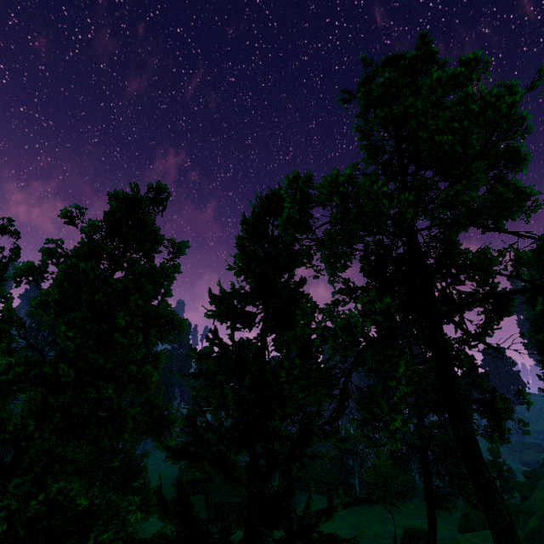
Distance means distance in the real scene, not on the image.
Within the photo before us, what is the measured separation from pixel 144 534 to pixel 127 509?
46.5m

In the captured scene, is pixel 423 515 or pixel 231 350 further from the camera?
pixel 423 515

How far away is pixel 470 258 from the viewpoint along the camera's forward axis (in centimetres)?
1340

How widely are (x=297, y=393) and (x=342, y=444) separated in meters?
5.47

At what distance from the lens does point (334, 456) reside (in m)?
69.2

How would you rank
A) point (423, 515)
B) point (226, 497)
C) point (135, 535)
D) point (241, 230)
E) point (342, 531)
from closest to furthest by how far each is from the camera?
point (135, 535), point (241, 230), point (342, 531), point (226, 497), point (423, 515)

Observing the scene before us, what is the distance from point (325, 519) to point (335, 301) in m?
12.6

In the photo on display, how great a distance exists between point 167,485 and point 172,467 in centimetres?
1400

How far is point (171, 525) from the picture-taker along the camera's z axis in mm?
42000

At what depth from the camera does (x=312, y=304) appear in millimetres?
14180

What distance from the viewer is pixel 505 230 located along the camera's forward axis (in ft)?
45.5

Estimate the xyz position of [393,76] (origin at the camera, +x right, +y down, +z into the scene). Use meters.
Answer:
(7.73, -12.50, 17.36)

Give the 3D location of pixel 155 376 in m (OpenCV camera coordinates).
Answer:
(-3.38, 3.04, 7.93)

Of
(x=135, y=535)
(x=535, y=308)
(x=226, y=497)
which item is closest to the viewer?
(x=135, y=535)

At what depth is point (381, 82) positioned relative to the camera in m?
18.0

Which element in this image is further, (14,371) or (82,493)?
(82,493)

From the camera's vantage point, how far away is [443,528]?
47.8 meters

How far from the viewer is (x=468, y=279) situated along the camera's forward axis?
1369 centimetres

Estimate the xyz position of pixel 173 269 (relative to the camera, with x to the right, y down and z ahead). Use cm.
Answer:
(-430, -9, 1191)

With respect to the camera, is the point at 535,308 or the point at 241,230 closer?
the point at 535,308

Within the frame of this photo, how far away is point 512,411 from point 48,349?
324ft

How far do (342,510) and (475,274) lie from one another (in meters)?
61.5

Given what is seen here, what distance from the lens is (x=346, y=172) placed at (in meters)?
13.0
